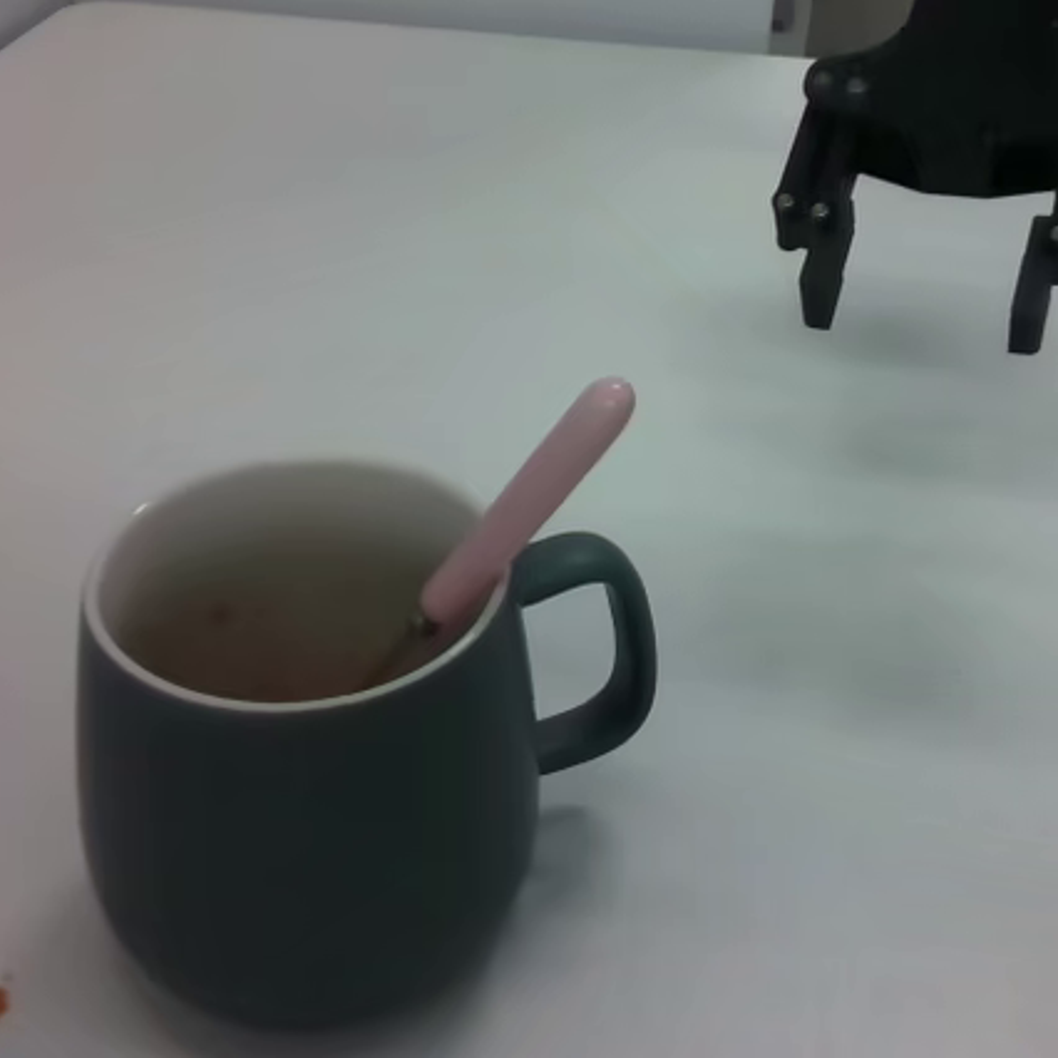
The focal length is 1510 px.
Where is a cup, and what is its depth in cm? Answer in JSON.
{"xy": [326, 788], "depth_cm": 25.7}
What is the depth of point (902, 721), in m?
0.376
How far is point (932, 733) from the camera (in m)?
0.373
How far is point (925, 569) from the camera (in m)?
0.429
